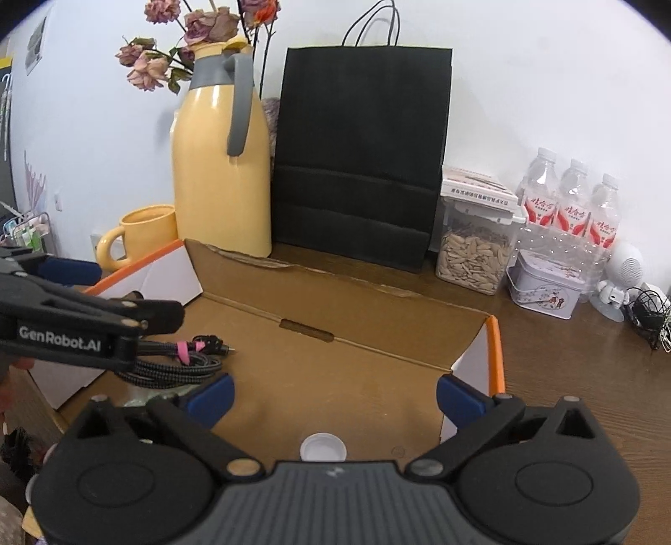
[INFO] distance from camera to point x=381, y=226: 17.1 inches
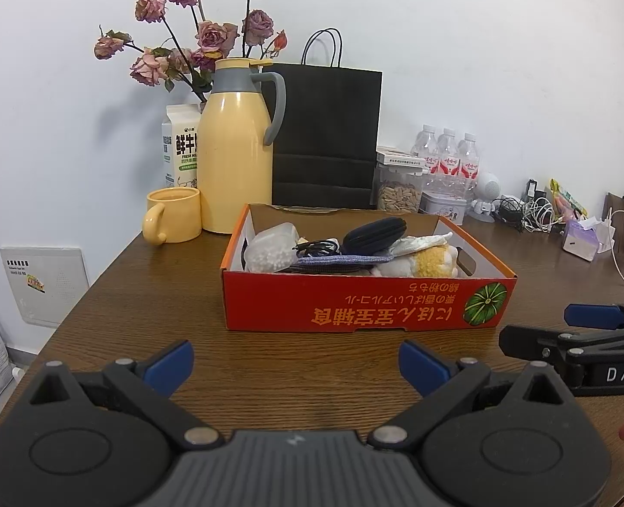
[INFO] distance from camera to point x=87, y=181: 28.7 inches
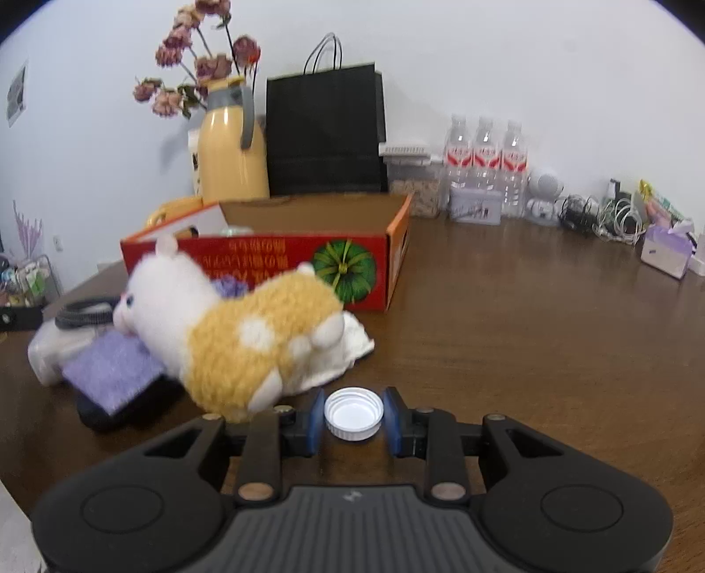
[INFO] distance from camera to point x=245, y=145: 20.2 inches
